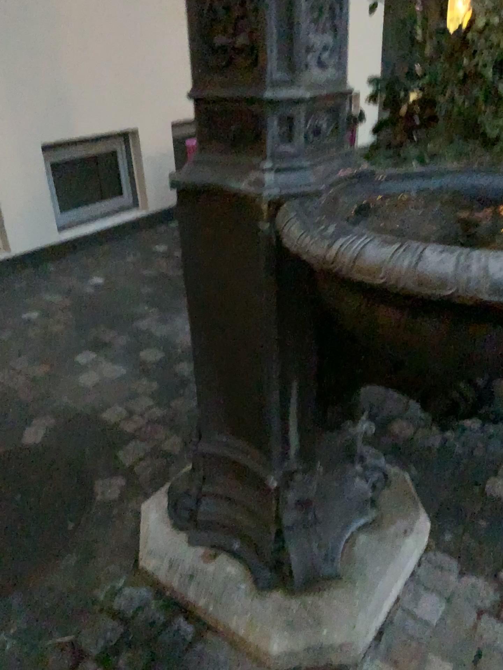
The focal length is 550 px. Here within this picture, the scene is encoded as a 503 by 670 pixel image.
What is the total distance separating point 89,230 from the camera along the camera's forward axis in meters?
3.70

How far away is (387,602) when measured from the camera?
1.35m

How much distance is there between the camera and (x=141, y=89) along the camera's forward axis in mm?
3713

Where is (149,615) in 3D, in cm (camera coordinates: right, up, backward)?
(-25, -71, -136)

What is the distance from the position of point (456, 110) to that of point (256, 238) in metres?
1.92

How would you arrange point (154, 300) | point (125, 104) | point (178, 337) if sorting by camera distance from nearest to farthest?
1. point (178, 337)
2. point (154, 300)
3. point (125, 104)

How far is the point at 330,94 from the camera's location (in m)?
1.05

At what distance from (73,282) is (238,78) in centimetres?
232

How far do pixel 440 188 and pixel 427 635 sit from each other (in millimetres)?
1036

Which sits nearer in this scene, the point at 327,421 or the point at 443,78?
the point at 327,421

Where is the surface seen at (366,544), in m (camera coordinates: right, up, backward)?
(0.30, -0.56, -1.42)

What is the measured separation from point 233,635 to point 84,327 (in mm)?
1758

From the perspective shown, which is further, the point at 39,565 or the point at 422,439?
the point at 422,439

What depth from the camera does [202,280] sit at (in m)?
1.18

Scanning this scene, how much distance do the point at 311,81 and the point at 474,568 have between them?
1304 mm

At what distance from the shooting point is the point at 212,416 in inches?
52.1

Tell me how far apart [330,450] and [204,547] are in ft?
1.35

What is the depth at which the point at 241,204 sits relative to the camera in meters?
1.04

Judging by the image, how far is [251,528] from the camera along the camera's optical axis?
1345mm

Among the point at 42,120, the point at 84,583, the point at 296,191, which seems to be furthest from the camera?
the point at 42,120

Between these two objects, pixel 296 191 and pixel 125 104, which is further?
pixel 125 104

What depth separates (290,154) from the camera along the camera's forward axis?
102cm

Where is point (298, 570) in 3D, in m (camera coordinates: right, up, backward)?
(0.11, -0.57, -1.30)
